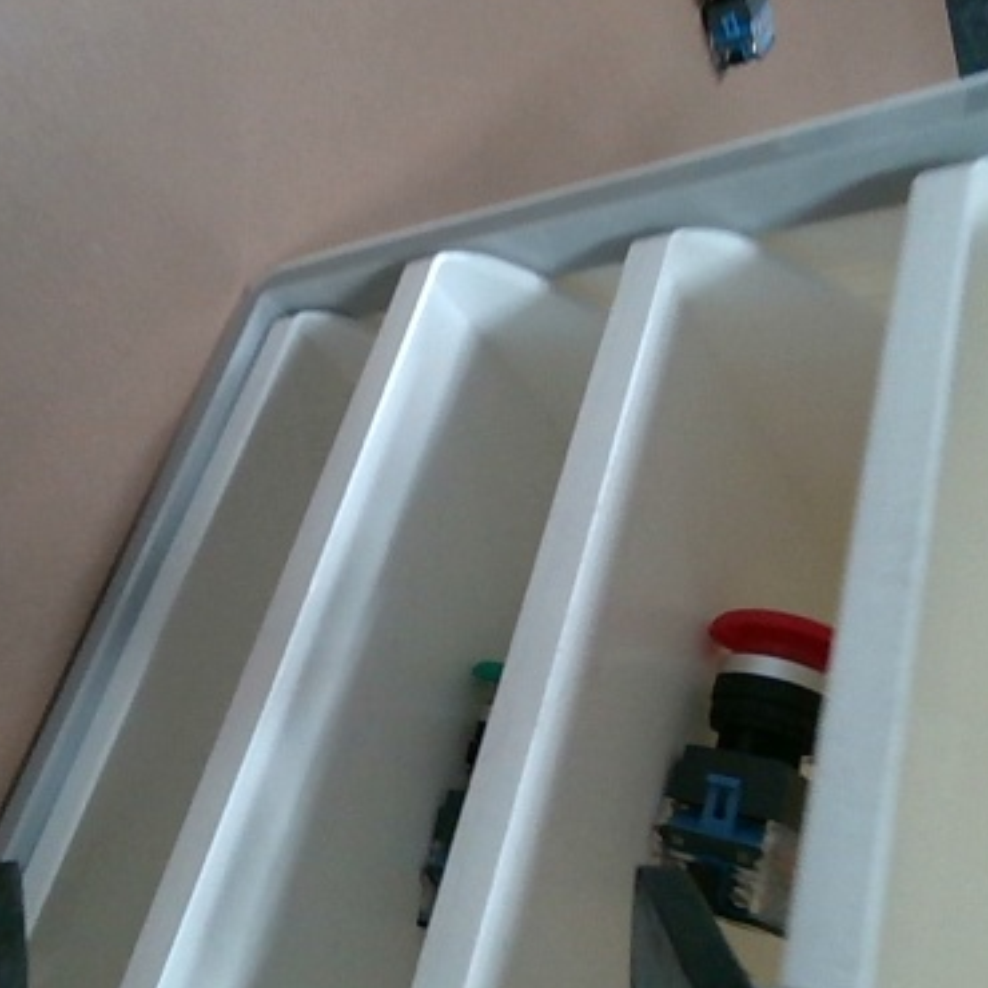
How far sideways must you move the gripper to be aligned with the small red-capped push button at pixel (x=751, y=743) (meters)? Reply in plain English.
Close to 0.105 metres to the right.
Could you estimate how far the small red-capped push button at pixel (x=751, y=743) is from the camera (meters)? Reply in plain English.
It's about 0.272 metres away.
